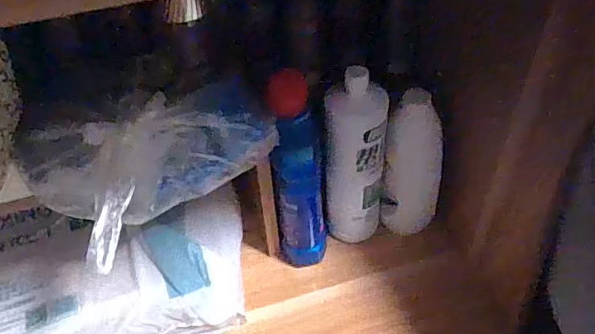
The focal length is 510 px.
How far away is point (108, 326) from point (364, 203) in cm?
34.2

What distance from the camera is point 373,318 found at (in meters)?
0.64

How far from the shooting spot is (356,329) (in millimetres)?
638

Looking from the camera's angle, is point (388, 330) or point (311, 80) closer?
point (311, 80)

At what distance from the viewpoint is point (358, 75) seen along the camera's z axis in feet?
1.85

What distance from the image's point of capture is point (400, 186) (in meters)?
0.69

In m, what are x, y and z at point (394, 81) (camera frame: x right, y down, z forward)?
(0.110, -0.097, 0.579)

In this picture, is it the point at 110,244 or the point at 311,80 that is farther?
the point at 311,80

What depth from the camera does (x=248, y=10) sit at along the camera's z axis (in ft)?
1.79

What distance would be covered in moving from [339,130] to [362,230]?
0.632ft

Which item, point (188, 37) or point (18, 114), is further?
point (188, 37)

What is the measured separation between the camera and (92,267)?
1.248 ft

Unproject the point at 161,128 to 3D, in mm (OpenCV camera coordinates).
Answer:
(-122, -34, 456)

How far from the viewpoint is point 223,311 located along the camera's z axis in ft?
1.97

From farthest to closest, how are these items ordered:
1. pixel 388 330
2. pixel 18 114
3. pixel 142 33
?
pixel 388 330 > pixel 142 33 > pixel 18 114

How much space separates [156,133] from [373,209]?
1.136ft

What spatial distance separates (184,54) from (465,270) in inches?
17.08

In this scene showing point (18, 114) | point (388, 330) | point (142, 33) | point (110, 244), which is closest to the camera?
point (110, 244)

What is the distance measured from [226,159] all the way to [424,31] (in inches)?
10.39

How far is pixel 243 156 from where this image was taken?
513mm

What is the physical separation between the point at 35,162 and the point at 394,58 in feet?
1.26

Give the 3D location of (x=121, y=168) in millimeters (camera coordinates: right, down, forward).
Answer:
(-151, 1, 437)

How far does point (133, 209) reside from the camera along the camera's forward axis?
465mm
